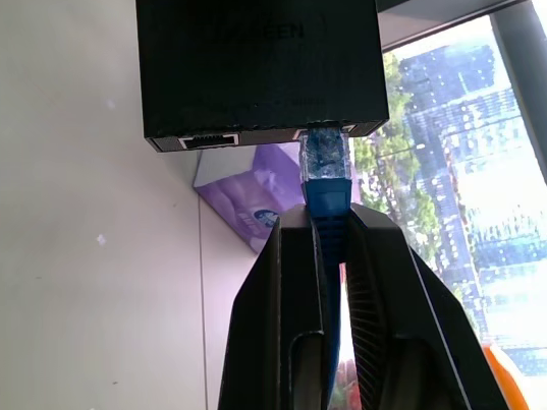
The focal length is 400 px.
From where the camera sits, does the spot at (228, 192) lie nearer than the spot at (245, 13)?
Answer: no
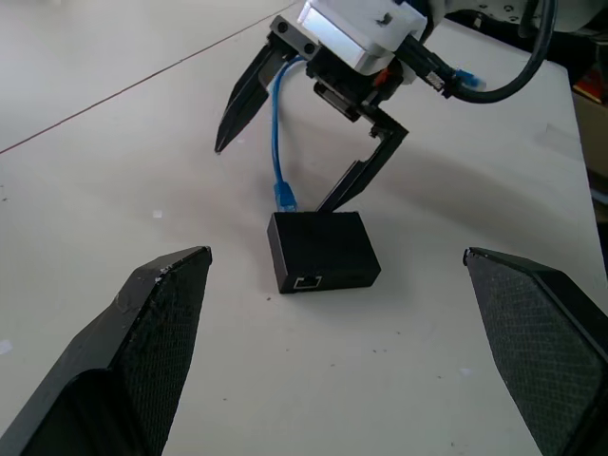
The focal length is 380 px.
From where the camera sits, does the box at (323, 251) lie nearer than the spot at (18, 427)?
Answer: no
